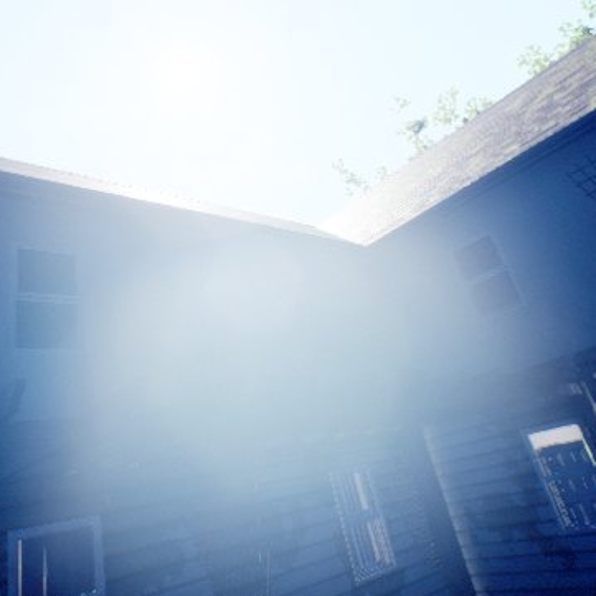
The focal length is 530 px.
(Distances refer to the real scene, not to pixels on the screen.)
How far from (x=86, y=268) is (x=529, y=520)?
8375mm

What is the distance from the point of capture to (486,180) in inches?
399

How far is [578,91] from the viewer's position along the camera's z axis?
10587 millimetres

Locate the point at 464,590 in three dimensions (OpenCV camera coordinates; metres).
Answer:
(1.44, 2.56, 5.26)

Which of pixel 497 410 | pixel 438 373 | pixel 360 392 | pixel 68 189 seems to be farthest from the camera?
pixel 438 373

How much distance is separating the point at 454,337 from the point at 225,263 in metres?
4.79

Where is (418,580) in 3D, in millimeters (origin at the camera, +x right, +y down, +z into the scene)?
(1898, 4562, 9586)

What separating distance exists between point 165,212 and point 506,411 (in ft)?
22.8

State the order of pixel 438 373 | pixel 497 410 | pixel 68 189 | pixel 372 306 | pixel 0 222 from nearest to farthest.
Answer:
1. pixel 0 222
2. pixel 68 189
3. pixel 497 410
4. pixel 438 373
5. pixel 372 306

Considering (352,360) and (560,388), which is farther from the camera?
(352,360)

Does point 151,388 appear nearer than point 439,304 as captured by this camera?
Yes

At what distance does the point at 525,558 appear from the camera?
9.88 m

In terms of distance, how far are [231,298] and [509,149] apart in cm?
618

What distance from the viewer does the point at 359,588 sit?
8.64 metres

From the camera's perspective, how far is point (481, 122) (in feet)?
49.1

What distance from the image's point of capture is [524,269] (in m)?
10.0

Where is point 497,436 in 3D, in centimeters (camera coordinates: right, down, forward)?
(349, 239, 1026)

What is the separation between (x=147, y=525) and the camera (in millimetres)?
6688

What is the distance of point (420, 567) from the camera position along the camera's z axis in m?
9.73

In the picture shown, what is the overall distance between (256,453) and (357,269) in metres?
5.30

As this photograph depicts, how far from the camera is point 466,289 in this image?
10815mm

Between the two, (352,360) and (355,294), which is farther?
(355,294)

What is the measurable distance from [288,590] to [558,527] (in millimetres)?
4659
